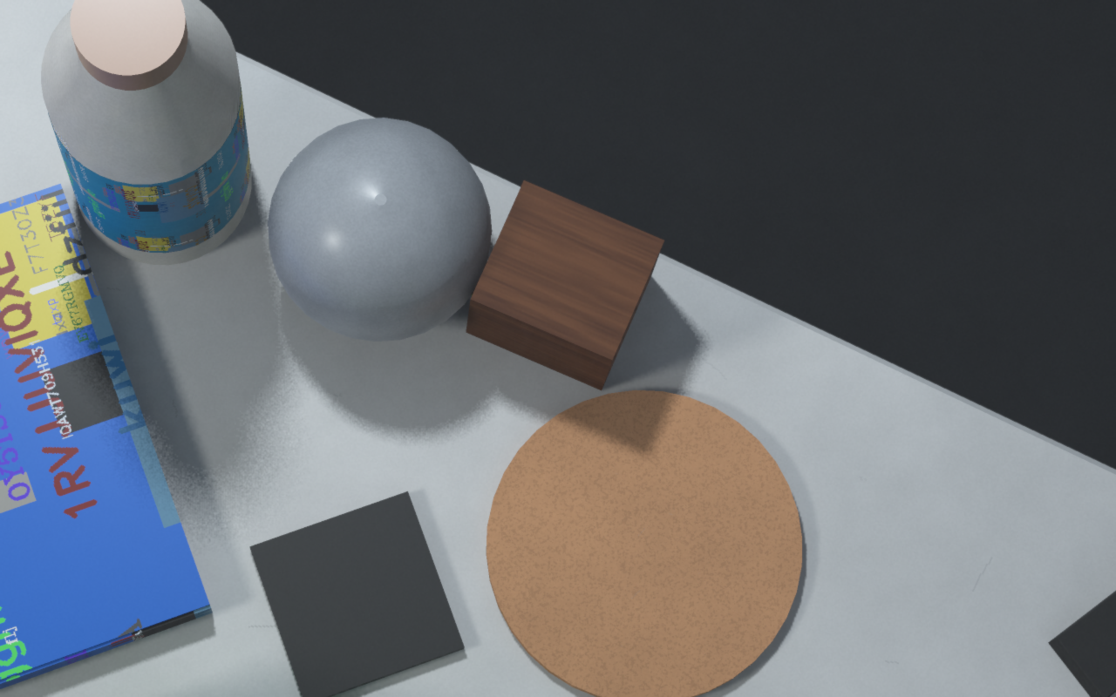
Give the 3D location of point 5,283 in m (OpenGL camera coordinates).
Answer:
(-0.167, 0.020, -0.936)

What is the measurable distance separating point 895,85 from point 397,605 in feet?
2.83

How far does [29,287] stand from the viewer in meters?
0.94

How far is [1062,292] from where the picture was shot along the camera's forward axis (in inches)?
67.18

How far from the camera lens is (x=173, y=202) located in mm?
887

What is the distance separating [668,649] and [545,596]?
0.132ft

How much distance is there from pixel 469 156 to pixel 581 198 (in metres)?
0.07

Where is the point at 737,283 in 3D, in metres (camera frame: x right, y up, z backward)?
(0.098, 0.036, -1.696)

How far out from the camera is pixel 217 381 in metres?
0.94

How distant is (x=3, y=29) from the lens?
96.6cm

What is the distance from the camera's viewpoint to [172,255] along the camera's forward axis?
3.090 ft

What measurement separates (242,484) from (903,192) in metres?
0.84

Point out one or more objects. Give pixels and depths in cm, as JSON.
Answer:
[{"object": "coaster", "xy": [643, 546], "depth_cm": 93.7}, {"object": "ball", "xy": [379, 229], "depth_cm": 89.0}]

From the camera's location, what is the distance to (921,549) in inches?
37.25

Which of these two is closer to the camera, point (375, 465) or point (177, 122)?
point (177, 122)

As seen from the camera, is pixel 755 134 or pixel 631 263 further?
pixel 755 134

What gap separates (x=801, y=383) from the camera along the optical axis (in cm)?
95.6
